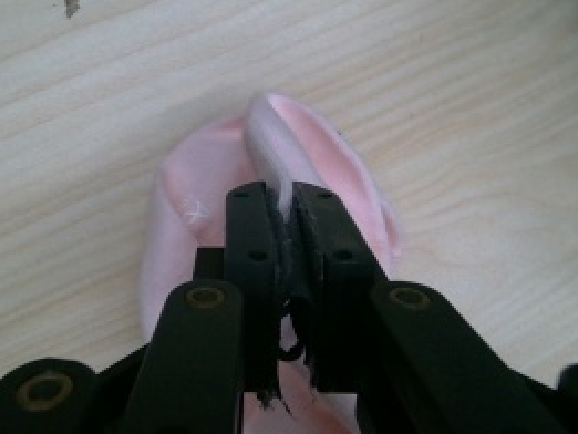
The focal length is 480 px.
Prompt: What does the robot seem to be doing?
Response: It seems to be gripping a soft item on a table.

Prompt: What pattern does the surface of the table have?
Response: It has a light wood grain pattern with streaky lines.

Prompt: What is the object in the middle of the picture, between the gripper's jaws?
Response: A pink piece of fabric

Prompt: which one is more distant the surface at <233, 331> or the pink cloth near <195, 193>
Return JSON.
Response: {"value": "pink cloth near <195, 193>"}

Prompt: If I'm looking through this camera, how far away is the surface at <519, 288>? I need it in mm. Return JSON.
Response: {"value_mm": 177}

